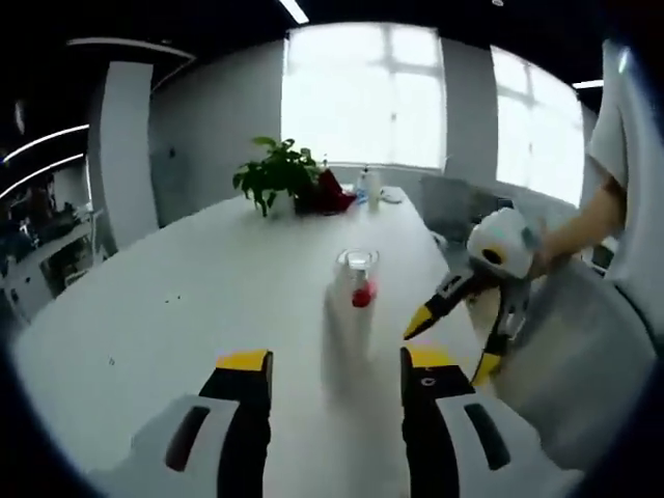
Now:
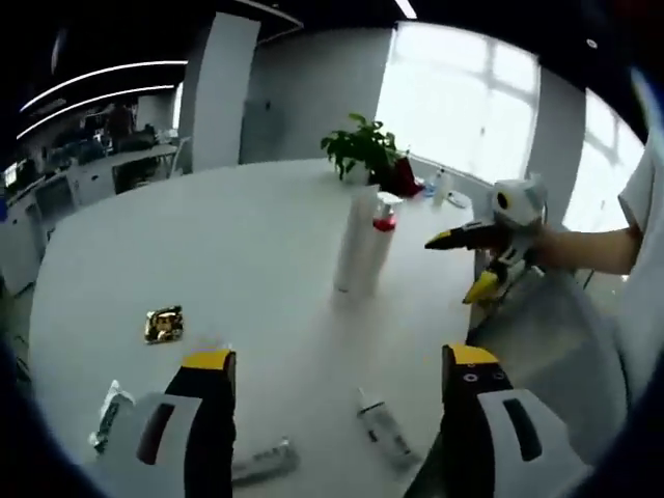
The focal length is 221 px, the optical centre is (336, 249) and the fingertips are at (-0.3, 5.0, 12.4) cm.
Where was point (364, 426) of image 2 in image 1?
out of view
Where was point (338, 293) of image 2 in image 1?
[330, 392]
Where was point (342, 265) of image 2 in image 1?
[328, 362]
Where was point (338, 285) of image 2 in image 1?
[329, 385]
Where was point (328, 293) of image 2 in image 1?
[315, 392]
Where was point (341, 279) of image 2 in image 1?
[331, 378]
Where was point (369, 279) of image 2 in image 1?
[360, 361]
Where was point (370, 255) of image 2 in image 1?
[355, 338]
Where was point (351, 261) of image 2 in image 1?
[337, 355]
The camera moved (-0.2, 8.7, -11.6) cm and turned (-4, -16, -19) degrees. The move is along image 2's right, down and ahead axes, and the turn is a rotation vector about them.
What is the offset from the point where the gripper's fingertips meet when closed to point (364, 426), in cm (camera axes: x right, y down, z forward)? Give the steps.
Match in image 1: out of view, so can't triangulate
Depth ≈ 18.2 cm
Right of the camera ≈ 3.0 cm
Down from the camera ≈ 19.5 cm
From the fingertips = (right, down, depth) - fingertips = (3.0, 19.5, 18.2) - (-0.3, 5.0, 12.4) = (3.3, 14.5, 5.8) cm
Between the fingers? no
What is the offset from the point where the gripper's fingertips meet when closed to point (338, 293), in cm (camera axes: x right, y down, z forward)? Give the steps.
Match in image 1: (330, 392)
Lens distortion: too large to triangulate
Depth ≈ 33.2 cm
Right of the camera = (x - centre x) × depth / focal length = (338 - 336) × 33.2 / 221 = 0.3 cm
Down from the camera = (y - centre y) × depth / focal length = (293 - 249) × 33.2 / 221 = 6.6 cm
From the fingertips = (right, down, depth) - fingertips = (0.3, 6.6, 33.2) - (-0.3, 5.0, 12.4) = (0.6, 1.6, 20.8) cm
Between the fingers? no
